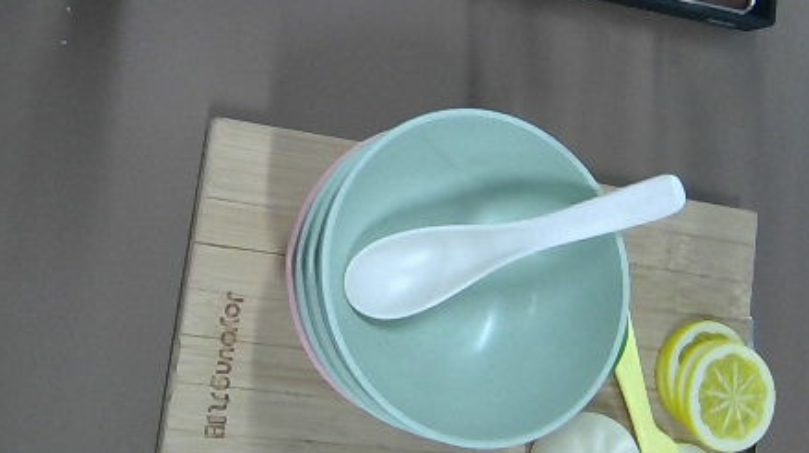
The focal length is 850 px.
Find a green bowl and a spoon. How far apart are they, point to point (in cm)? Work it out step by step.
Green bowl: at (494, 367), depth: about 37.4 cm
Spoon: at (411, 269), depth: about 37.3 cm
Offset across the image: about 5.6 cm
Depth offset = 37.4 - 37.3 = 0.1 cm
Total distance = sqrt(offset across the image^2 + depth offset^2) = sqrt(5.6^2 + 0.1^2) = 5.6 cm
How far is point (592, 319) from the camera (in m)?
0.36
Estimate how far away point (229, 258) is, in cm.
41.8
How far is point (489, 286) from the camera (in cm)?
39.2
